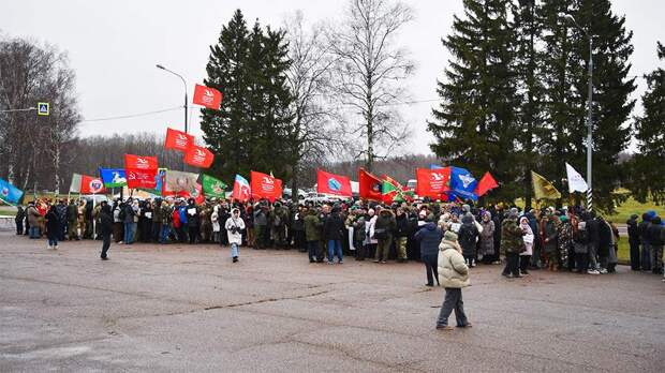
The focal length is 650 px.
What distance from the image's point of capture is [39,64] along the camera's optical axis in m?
59.0

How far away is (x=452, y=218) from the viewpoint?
18641 millimetres

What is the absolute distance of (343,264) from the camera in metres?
19.5

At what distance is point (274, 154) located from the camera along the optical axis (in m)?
44.8

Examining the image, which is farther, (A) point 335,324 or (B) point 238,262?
(B) point 238,262

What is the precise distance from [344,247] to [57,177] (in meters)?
44.6

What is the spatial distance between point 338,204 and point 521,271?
6.29 meters

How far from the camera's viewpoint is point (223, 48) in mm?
49156

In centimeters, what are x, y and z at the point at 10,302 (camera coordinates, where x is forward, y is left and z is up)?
(1169, 584, -211)

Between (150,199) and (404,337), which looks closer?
(404,337)

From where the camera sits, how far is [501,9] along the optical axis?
36375 millimetres

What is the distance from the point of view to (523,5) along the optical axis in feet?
122

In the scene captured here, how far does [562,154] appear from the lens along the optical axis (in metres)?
34.8

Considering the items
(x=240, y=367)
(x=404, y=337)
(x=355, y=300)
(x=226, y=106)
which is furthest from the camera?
(x=226, y=106)

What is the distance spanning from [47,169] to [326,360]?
59.1m

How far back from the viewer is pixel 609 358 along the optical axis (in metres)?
7.99

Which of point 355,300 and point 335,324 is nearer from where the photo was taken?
point 335,324

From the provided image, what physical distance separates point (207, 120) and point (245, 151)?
4.98m

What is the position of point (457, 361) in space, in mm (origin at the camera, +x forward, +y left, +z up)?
(7758, -1502, -2108)

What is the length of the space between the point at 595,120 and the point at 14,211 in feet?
164

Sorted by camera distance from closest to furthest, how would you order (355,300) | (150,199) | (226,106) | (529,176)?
(355,300) → (150,199) → (529,176) → (226,106)

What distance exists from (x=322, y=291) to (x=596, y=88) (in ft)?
86.6

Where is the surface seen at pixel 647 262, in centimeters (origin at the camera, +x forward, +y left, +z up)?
(1800, -878, -211)
